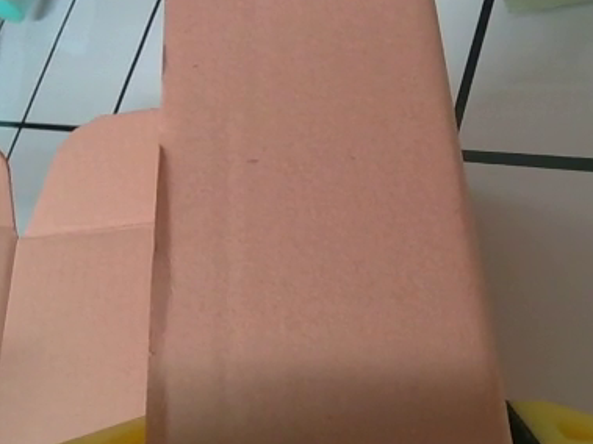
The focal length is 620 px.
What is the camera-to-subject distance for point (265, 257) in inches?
2.74

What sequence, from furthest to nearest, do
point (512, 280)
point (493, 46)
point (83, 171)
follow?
point (83, 171) > point (493, 46) > point (512, 280)

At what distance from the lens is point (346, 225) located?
6.9cm

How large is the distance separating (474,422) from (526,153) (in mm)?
131

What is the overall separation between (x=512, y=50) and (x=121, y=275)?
0.144m

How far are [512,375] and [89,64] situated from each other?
11.81 inches

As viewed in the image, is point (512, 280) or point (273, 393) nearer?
point (273, 393)

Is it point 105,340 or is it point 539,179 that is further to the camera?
point 105,340

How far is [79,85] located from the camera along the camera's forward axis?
1.196 ft

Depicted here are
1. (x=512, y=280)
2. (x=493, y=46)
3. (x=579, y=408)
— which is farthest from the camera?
(x=493, y=46)

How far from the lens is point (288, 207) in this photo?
7.1 centimetres

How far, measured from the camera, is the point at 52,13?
1.379 feet

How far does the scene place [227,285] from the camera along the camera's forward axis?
2.73 inches

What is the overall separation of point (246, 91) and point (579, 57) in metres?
0.136

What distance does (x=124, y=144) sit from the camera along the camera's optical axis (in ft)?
0.732

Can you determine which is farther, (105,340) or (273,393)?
(105,340)

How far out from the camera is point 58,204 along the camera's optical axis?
0.224 m

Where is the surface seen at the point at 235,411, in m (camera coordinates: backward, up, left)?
(-0.065, -0.020, 0.006)

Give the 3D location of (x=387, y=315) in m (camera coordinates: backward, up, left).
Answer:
(-0.066, -0.010, -0.010)

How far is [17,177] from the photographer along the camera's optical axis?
37.5cm

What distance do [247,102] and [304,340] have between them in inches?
1.17

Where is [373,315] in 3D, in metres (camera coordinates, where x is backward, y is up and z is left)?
(-0.066, -0.010, -0.008)
